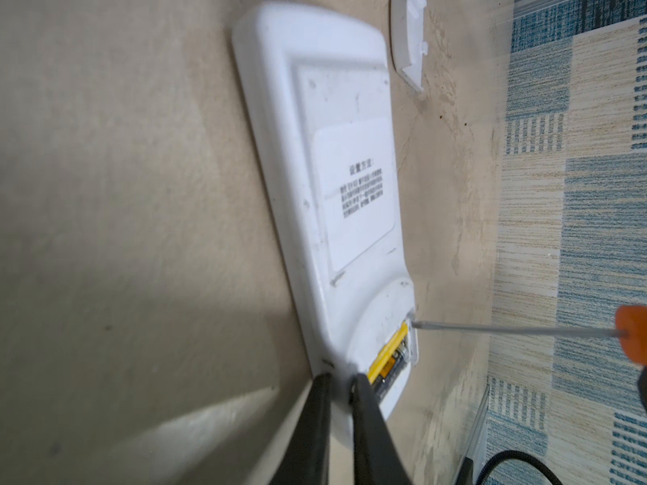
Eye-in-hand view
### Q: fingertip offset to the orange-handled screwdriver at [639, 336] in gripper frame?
Right: 3.9 inches, then up: 0.8 inches, then forward: 0.1 inches.

